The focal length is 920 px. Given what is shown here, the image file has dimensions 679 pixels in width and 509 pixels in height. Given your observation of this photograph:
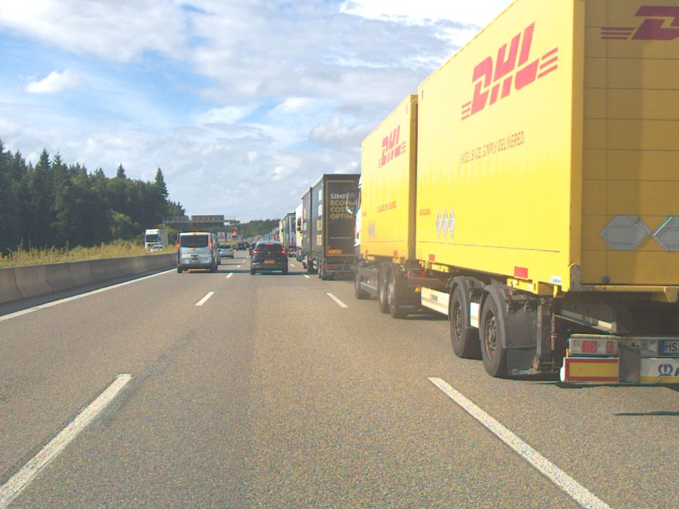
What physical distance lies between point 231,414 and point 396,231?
10.9 meters

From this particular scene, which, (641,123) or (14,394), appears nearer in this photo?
(641,123)

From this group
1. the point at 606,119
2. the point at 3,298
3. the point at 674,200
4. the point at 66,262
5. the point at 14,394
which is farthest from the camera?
the point at 66,262

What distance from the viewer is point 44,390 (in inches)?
361

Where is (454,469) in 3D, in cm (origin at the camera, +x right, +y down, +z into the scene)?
(79, 141, 637)

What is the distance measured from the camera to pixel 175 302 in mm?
22578

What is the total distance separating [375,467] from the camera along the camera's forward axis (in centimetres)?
637

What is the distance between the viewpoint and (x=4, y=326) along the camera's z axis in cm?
1593

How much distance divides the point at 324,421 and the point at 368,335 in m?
7.20

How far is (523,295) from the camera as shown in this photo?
418 inches

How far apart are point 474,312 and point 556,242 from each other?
3.71 m

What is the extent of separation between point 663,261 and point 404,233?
9.46m

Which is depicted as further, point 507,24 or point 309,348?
point 309,348

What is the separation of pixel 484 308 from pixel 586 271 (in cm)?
352

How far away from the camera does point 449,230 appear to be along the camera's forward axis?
43.9ft

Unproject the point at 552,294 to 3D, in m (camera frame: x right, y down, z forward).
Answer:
(2.05, 0.36, 9.00)

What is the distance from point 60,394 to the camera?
9.03 meters

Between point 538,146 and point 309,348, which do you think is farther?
point 309,348

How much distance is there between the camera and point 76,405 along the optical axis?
8.45m

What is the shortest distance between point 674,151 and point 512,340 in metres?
3.48

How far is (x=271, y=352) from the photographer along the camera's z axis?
12.7 m

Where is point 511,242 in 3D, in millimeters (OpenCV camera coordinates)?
(1866, -126, 10129)

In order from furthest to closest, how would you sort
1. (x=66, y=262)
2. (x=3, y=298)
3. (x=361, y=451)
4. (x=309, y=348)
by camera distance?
(x=66, y=262), (x=3, y=298), (x=309, y=348), (x=361, y=451)
